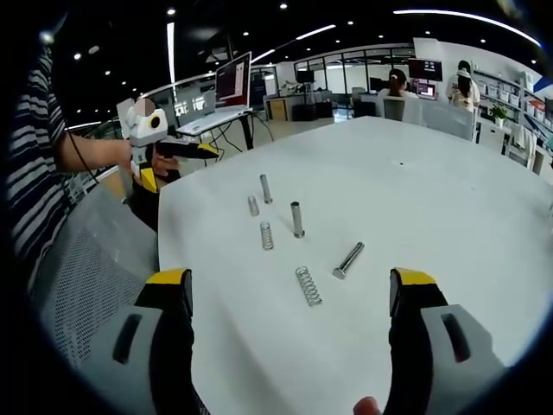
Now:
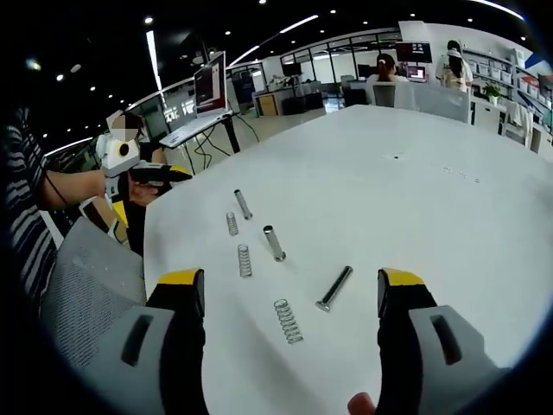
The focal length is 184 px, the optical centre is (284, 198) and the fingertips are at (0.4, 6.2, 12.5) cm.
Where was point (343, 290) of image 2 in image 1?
[356, 262]
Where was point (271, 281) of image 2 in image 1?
[292, 253]
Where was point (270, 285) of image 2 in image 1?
[290, 256]
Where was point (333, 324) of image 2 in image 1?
[348, 290]
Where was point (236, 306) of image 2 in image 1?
[258, 274]
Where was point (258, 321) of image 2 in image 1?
[280, 286]
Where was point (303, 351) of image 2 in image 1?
[320, 314]
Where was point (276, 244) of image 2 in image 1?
[299, 220]
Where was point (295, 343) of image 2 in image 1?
[314, 305]
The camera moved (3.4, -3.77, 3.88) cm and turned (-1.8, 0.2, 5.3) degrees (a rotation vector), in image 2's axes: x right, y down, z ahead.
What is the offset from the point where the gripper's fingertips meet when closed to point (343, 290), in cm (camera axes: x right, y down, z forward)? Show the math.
Match in image 1: (356, 262)
Lens distortion: too large to triangulate
Depth ≈ 18.6 cm
Right of the camera ≈ 6.9 cm
Down from the camera ≈ 10.6 cm
From the fingertips = (right, down, depth) - fingertips = (6.9, 10.6, 18.6) - (0.4, 6.2, 12.5) = (6.5, 4.4, 6.1) cm
Would the fingertips close on that exact spot? no
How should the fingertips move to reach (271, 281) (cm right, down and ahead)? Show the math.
Match in image 1: (292, 253)
Lens distortion: too large to triangulate
Depth ≈ 22.0 cm
Right of the camera ≈ -1.6 cm
Down from the camera ≈ 10.7 cm
From the fingertips = (right, down, depth) - fingertips = (-1.6, 10.7, 22.0) - (0.4, 6.2, 12.5) = (-2.0, 4.5, 9.5) cm
Would the fingertips close on that exact spot? no
